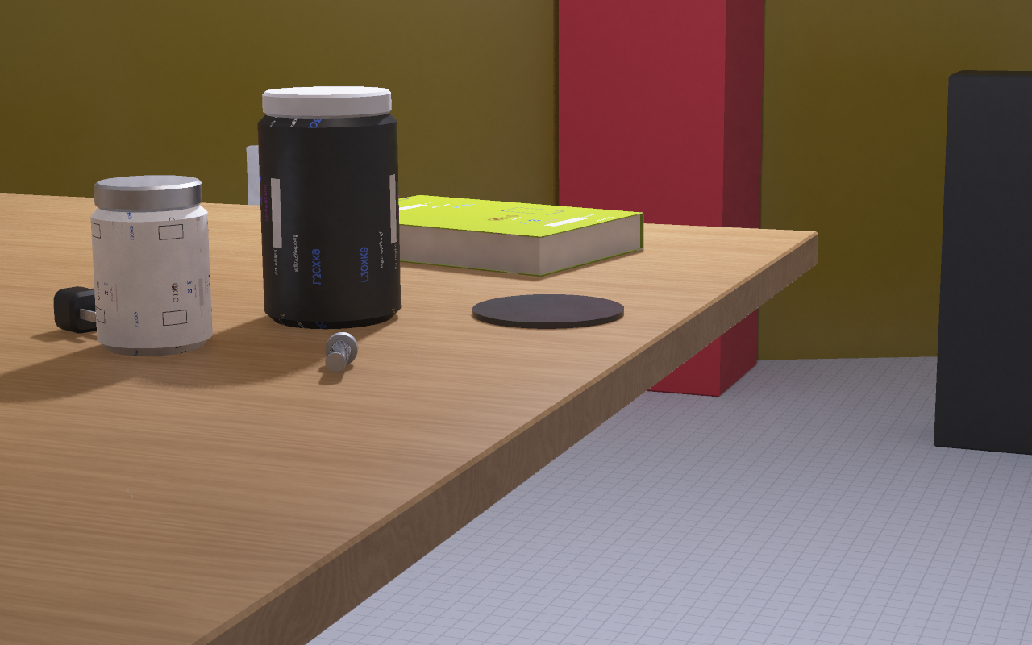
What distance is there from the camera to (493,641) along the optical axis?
2.391 meters

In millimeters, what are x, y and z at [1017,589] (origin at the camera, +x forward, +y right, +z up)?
(2575, 733, -391)

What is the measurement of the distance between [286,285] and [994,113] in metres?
2.332

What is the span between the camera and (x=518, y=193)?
3989 mm

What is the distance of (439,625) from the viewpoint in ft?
8.043

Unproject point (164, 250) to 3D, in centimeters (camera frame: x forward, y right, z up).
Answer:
(103.4, -20.6, 4.2)

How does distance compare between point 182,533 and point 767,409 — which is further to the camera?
point 767,409

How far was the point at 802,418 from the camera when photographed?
3.561m

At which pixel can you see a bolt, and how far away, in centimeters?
[340, 351], 98.9 centimeters

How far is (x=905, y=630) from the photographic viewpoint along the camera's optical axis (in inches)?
95.32

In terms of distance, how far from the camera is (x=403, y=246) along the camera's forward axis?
54.38 inches

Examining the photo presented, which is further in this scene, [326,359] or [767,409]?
[767,409]

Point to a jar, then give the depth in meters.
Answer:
[151,265], 1.033 meters

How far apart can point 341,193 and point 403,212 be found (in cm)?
34.0

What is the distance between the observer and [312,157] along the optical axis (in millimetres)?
1098

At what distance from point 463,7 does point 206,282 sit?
2.917 metres

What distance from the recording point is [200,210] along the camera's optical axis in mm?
1056

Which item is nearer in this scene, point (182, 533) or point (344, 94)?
point (182, 533)

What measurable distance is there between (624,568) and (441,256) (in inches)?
55.22
